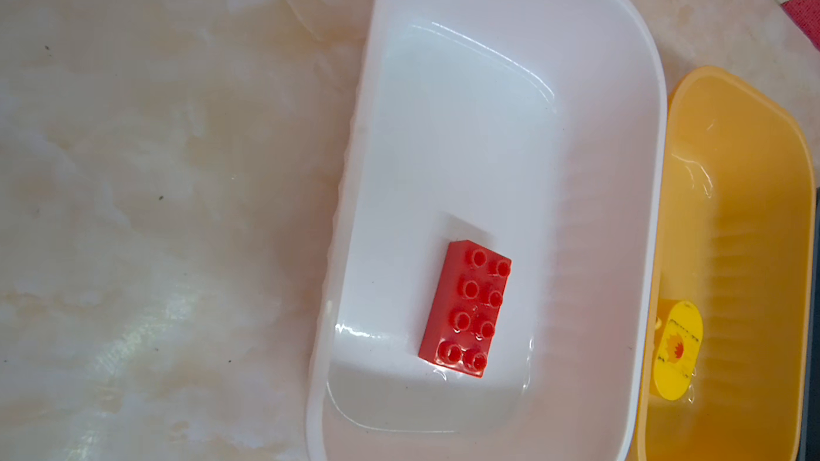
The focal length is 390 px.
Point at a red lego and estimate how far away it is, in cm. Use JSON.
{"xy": [476, 271], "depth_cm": 21.4}
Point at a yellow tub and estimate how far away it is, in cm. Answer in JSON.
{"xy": [711, 457], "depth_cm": 28.5}
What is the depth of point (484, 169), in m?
0.237
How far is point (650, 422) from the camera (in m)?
0.299
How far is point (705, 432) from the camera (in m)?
0.304
